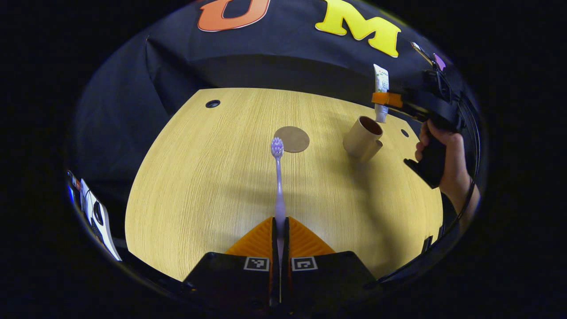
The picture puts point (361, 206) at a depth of twenty-six centimetres.
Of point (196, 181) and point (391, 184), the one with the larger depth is point (391, 184).
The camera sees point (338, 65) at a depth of thirty-seven centimetres.
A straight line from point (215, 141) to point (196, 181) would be thirteen centimetres long.
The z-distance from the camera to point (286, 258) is seven centimetres.
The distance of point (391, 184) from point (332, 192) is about nineteen centimetres.
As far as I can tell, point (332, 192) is twenty-seven centimetres from the camera.
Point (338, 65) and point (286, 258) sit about sixty centimetres from each other.
